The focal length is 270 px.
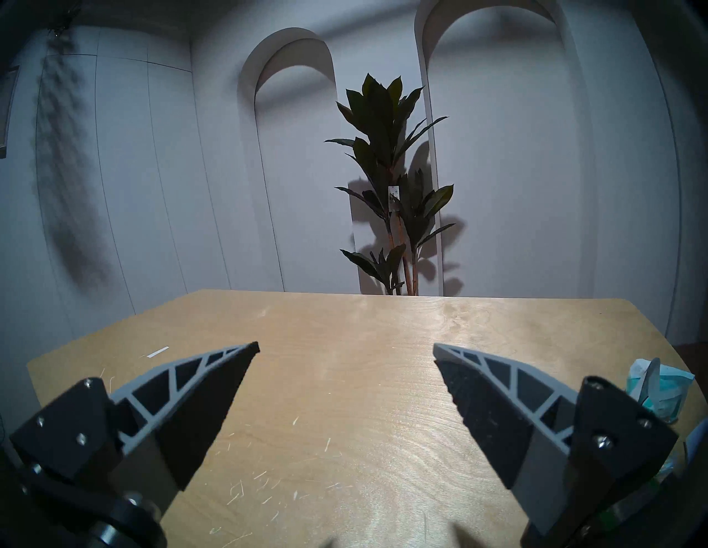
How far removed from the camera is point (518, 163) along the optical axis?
134.5 cm

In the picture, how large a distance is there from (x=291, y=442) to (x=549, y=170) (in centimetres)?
168.5

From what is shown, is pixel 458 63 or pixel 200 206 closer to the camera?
pixel 458 63

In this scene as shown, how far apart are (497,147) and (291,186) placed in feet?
4.59

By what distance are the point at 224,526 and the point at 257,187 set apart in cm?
211.9

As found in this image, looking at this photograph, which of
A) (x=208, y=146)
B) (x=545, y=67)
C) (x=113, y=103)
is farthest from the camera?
(x=208, y=146)

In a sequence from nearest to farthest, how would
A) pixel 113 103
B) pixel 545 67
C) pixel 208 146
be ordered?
pixel 545 67
pixel 113 103
pixel 208 146

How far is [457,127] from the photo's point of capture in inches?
56.36

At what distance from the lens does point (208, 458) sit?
9.44 inches

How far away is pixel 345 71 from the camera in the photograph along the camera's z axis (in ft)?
4.68

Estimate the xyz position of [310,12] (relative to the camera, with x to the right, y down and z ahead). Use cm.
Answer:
(-23.2, -160.1, 139.3)

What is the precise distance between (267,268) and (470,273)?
4.889 feet

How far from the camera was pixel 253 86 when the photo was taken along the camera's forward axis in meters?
1.87

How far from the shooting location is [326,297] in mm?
680

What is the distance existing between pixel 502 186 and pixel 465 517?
1610mm

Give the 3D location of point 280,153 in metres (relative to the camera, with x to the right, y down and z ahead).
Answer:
(-0.515, -0.893, 1.964)

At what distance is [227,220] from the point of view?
2.10 m

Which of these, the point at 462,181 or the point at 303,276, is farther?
the point at 303,276

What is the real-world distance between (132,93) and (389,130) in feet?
5.64

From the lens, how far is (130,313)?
60.25 inches

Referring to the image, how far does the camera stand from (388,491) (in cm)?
19.2

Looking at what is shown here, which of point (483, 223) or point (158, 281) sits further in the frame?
point (158, 281)

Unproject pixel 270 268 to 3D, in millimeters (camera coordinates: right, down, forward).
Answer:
(-637, -27, 2163)
